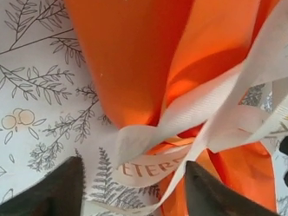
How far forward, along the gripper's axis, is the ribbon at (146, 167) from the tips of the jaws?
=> Approx. 2.7 cm.
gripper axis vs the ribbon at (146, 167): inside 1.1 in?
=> no
